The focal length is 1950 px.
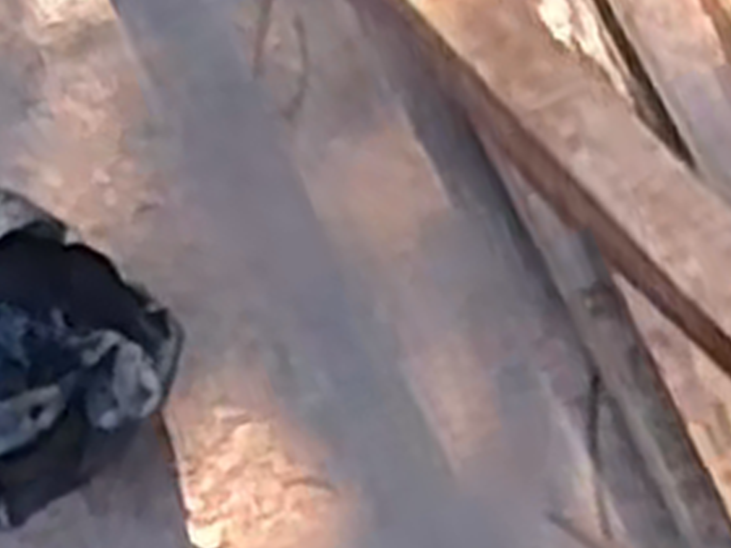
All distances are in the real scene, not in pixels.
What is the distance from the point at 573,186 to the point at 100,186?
430mm

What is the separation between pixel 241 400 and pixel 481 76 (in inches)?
12.99

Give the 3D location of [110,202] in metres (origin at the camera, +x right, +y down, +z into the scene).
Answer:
(-0.152, -0.043, 1.155)

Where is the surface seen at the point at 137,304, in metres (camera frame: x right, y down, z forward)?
(-0.121, 0.016, 1.027)

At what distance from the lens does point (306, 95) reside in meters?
1.189

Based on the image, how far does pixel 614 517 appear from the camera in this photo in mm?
1089

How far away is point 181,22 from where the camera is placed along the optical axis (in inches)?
47.36

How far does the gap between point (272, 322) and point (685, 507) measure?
0.840 ft

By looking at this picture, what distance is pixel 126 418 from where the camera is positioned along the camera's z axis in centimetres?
100.7

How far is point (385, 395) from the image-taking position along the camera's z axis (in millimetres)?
1119

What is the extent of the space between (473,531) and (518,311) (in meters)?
0.141

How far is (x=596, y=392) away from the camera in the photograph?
110.7 cm

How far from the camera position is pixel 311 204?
1169 millimetres

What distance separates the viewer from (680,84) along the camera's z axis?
1.035 meters

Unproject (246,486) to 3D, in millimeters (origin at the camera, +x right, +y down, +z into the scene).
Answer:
(-66, 118, 1084)

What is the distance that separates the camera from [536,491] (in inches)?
42.96

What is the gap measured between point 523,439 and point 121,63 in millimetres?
336
